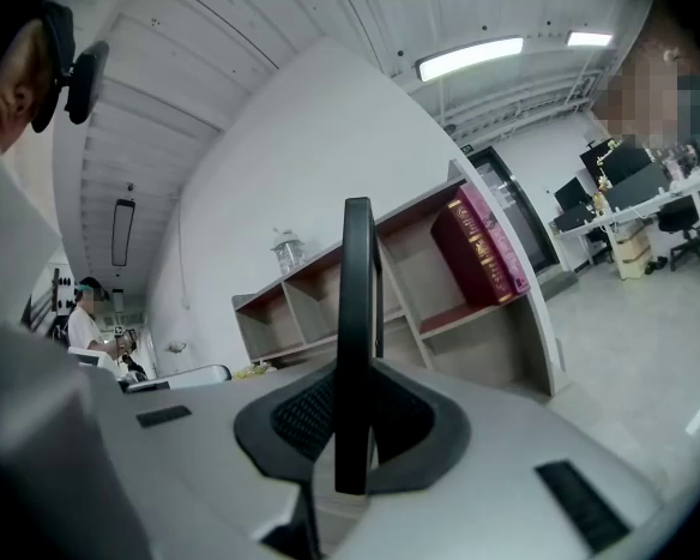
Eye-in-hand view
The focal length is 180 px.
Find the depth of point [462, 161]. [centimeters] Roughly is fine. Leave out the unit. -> 41
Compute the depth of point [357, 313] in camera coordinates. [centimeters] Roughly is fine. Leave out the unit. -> 10
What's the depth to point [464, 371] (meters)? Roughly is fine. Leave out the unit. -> 0.44
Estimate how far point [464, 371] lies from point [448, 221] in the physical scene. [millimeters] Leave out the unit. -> 421
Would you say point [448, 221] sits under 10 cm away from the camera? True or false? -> False.
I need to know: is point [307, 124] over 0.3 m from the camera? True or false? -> True.
